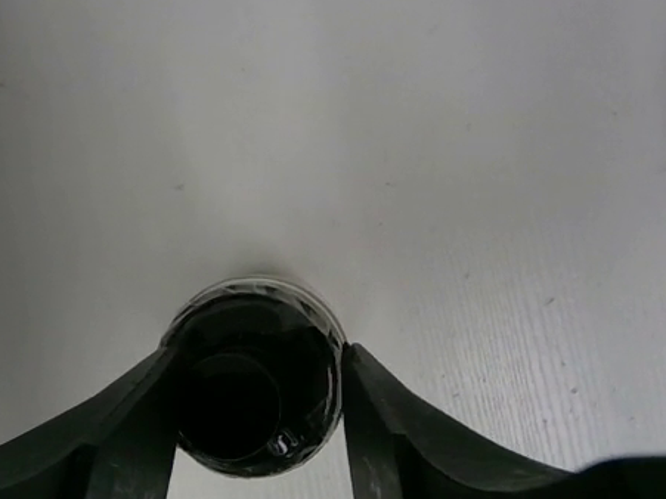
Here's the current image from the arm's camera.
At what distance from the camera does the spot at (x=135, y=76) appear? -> 276 mm.
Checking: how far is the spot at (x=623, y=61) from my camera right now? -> 288 mm.
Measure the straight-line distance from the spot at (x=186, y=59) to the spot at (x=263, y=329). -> 175 mm.
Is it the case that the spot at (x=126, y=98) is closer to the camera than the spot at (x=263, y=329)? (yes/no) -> No.
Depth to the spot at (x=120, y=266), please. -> 269 mm.
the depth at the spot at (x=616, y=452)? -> 276 mm.
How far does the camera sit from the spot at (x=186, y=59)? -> 277 mm.
